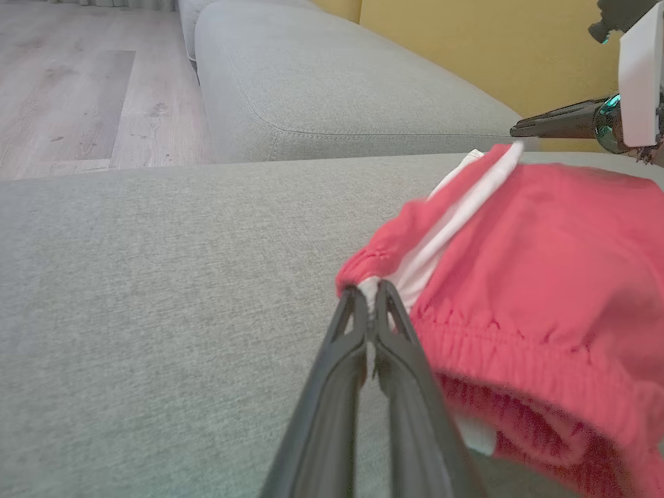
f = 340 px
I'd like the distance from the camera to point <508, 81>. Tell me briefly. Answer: From the viewpoint of this photo, point <508, 81> is 28.7 in away.
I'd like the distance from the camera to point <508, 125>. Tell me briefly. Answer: From the viewpoint of this photo, point <508, 125> is 23.2 in away.
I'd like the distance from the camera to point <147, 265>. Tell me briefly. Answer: From the viewpoint of this photo, point <147, 265> is 6.9 in away.
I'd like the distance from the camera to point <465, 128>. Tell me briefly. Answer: From the viewpoint of this photo, point <465, 128> is 21.7 in away.
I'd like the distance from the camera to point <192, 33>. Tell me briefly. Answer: From the viewpoint of this photo, point <192, 33> is 55.2 in away.
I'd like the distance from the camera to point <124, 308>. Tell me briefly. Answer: From the viewpoint of this photo, point <124, 308> is 6.1 in away.
